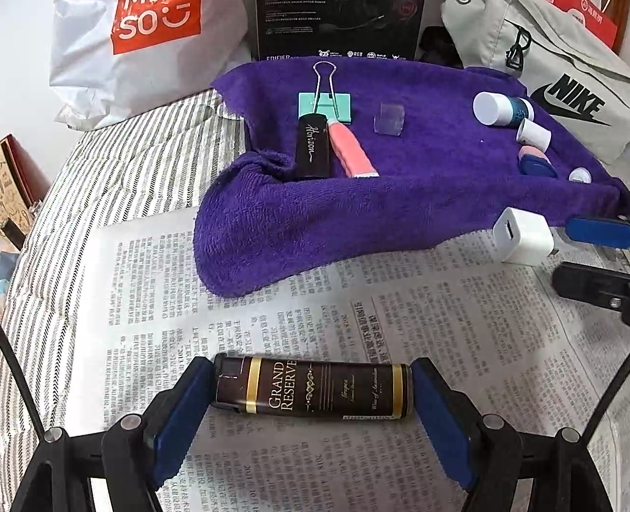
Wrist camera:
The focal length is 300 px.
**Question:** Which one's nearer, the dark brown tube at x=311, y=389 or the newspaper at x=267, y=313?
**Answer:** The dark brown tube

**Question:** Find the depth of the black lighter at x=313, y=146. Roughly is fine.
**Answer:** Approx. 7 in

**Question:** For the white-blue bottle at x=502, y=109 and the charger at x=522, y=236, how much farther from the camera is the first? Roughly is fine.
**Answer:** Approx. 4 in

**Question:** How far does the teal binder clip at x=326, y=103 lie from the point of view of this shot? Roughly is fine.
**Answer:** Approx. 9 in

